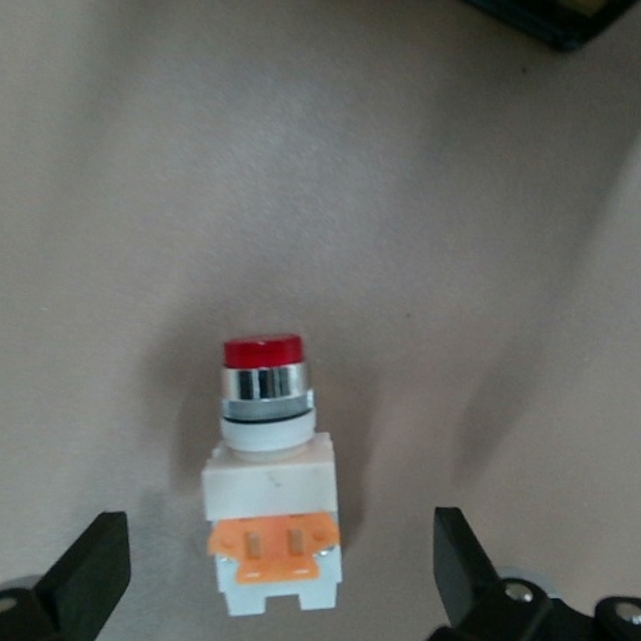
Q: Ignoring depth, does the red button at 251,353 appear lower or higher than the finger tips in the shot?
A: Higher.
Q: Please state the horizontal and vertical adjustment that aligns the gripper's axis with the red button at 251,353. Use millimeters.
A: Left by 8 millimeters, then up by 56 millimeters.
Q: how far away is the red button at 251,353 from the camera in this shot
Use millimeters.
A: 146 millimeters.
